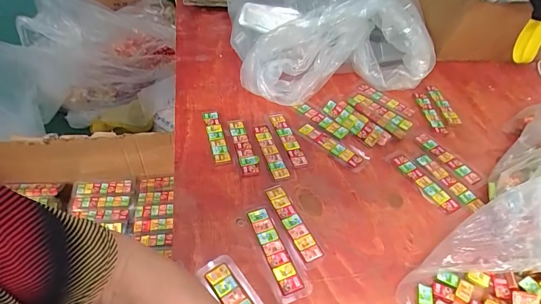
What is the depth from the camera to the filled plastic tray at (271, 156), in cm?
55.2
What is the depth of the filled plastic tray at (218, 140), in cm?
56.4
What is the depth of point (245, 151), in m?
0.546
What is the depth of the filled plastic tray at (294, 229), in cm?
46.4
